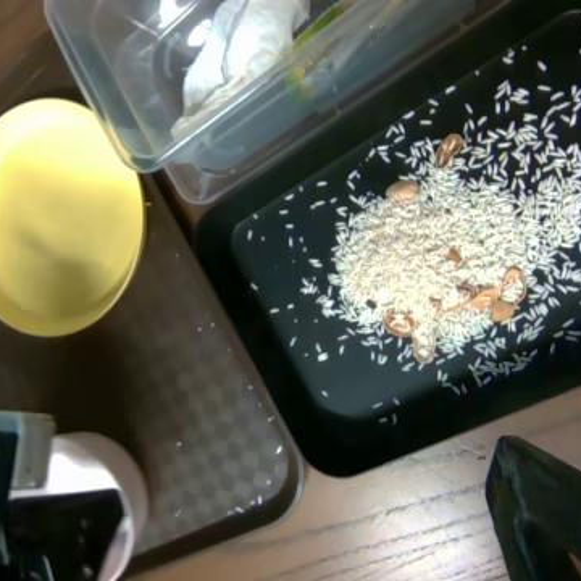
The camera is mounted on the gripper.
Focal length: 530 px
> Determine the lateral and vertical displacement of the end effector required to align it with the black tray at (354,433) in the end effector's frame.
Right by 8.5 cm, then down by 16.0 cm.
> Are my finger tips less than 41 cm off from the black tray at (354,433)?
Yes.
